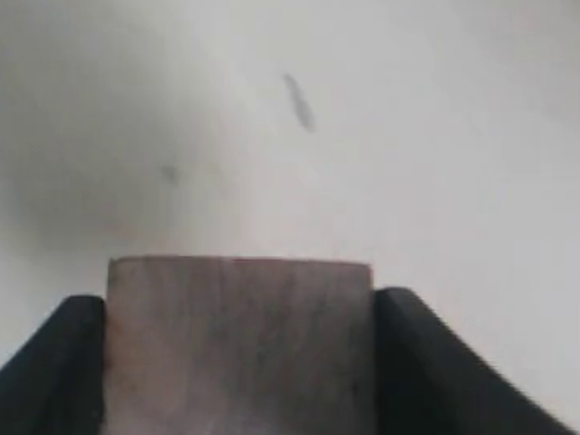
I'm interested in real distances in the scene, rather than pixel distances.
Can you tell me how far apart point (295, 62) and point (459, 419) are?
0.111 m

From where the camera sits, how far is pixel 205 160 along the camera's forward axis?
0.175m

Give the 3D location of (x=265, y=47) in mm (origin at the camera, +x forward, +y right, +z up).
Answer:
(176, -5, 38)

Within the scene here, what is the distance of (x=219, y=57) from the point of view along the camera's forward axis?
0.175m

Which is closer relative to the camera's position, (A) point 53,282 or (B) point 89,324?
(B) point 89,324

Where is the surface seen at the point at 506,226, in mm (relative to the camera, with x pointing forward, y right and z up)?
(182, 48, -2)

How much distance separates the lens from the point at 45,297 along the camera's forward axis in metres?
0.175

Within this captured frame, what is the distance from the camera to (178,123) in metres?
0.175

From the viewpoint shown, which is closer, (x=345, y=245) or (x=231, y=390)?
(x=231, y=390)

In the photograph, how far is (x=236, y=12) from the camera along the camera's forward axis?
6.90 inches

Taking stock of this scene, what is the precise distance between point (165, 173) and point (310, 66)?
40 millimetres

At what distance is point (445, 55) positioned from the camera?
17.9 centimetres

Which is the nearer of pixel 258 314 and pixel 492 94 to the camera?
pixel 258 314

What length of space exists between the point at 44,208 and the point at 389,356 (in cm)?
9.9

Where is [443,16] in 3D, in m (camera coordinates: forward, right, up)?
(0.178, 0.035, 0.045)

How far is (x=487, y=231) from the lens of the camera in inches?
7.14

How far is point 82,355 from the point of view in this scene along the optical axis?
9.5 cm

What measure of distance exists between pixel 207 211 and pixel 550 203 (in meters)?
0.076

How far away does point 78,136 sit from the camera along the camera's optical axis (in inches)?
6.83

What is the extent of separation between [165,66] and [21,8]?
35 mm

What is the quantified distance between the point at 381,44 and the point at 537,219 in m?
0.052
